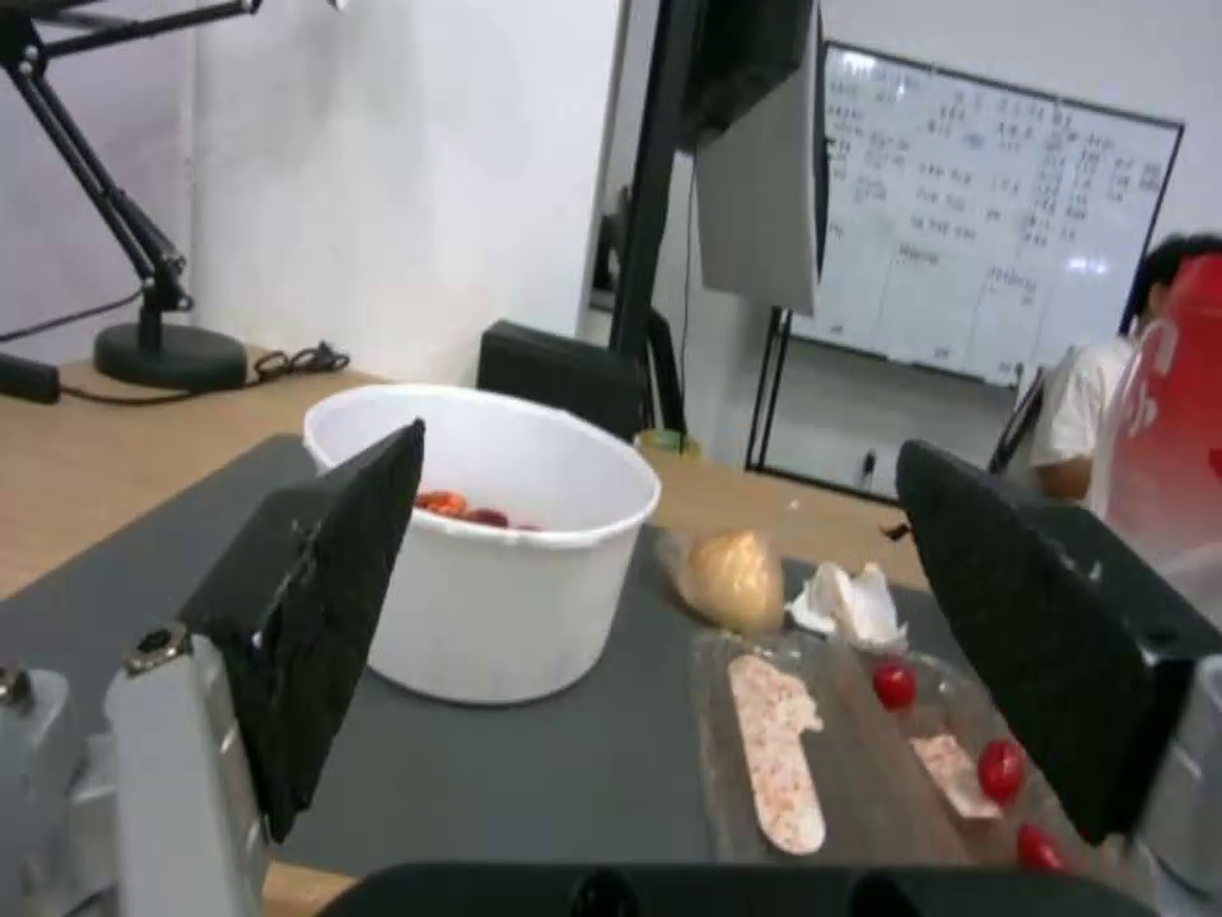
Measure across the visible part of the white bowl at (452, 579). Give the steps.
Actual span: about 21.8 cm
Edges: (424, 696), (497, 394)
Apparent span = sqrt((497 - 424)^2 + (696 - 394)^2) = 311 px
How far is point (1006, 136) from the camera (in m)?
2.718
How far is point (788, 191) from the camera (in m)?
1.749
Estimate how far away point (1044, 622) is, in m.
0.084
